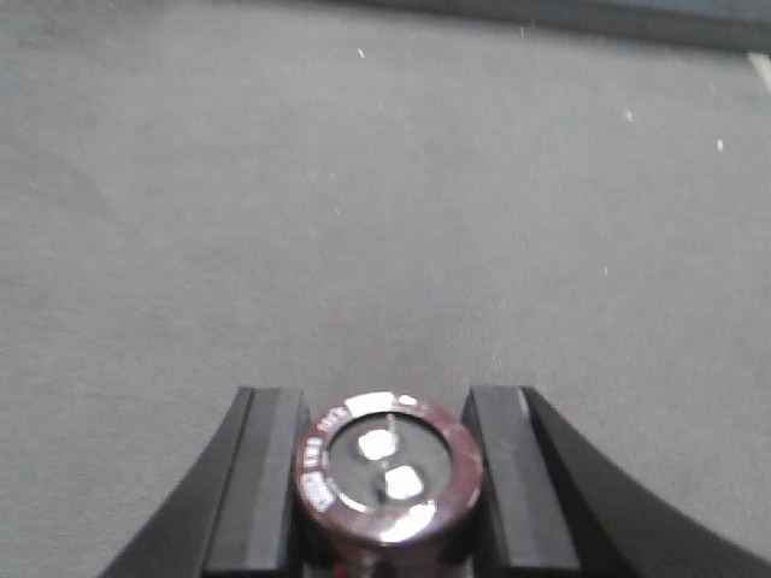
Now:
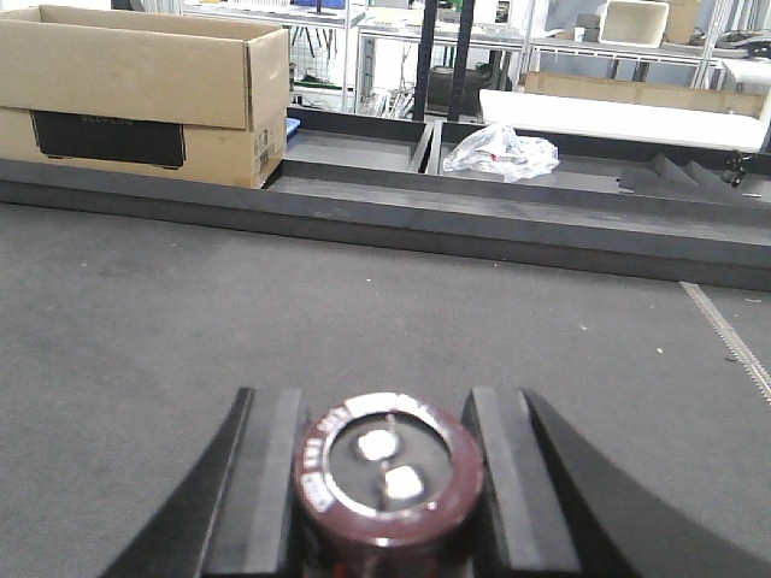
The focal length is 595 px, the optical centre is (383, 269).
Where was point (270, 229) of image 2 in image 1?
out of view
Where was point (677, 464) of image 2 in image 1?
[733, 287]
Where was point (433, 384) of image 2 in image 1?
[442, 191]
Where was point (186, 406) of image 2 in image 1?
[136, 221]
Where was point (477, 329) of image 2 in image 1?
[498, 119]
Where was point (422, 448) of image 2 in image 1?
moved
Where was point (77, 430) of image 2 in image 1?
[0, 253]
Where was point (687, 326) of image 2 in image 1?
[753, 113]
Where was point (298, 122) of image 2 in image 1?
out of view
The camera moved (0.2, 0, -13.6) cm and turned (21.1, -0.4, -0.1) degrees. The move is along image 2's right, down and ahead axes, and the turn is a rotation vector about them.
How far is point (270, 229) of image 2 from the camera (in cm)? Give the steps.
In image 1: out of view, so can't triangulate
Depth by eye ~ 96.8 cm
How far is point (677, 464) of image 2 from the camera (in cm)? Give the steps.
In image 1: (733, 287)
Lens distortion: small
Corrected for the turn = (733, 287) rotated by (-21.1, 0.4, 0.1) degrees = (768, 521)
Shift in x = 768 - 677 = 91 px
Pixels from centre = 768 - 383 = 385 px
Depth = (focal length * move right - pixels from centre * move ahead) / shift = (595 * 0.2 - 385 * (-13.6)) / 91 = (119 - (-5236)) / 91 = 5355 / 91 = 58.8 cm
